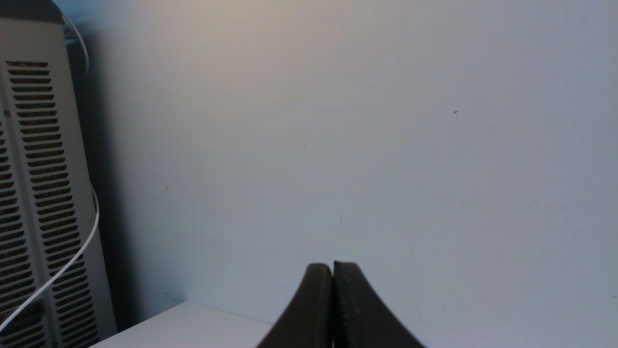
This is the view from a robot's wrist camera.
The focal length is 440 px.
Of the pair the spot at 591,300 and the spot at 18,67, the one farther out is the spot at 18,67.
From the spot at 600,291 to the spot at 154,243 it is seventy-three centimetres.
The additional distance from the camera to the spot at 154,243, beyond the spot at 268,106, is twenty-four centimetres.
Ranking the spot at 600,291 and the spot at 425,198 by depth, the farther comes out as the spot at 425,198.
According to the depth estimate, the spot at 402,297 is fifty-six centimetres from the camera.
